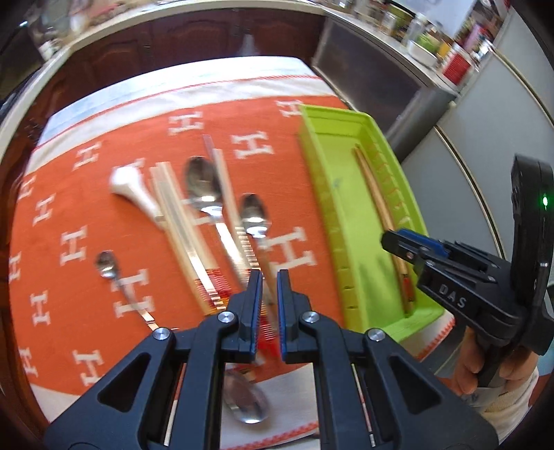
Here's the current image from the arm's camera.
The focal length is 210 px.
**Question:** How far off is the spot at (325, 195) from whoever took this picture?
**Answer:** 22.9 centimetres

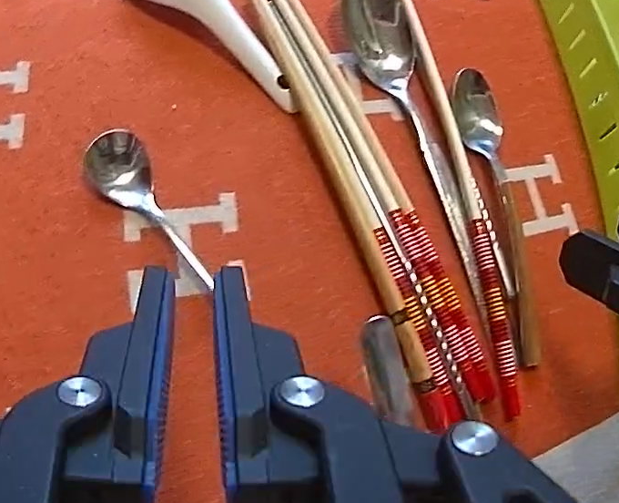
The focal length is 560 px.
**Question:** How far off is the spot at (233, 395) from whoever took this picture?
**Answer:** 8.7 centimetres

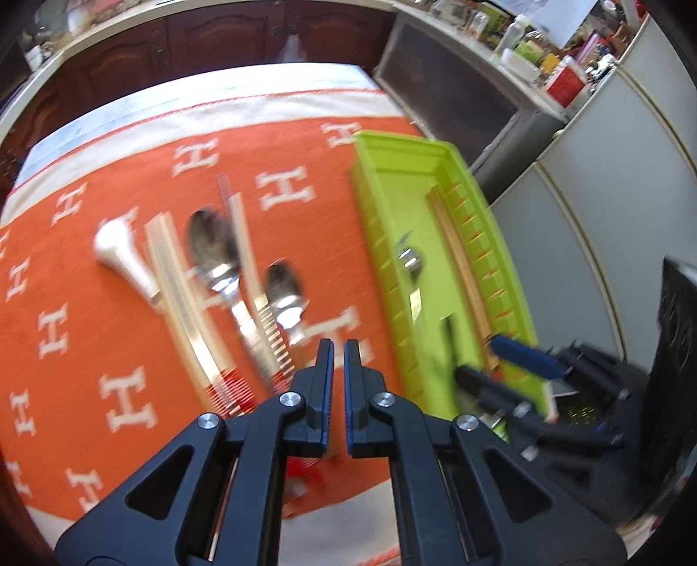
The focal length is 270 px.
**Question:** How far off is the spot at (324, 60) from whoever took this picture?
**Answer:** 74.0 centimetres

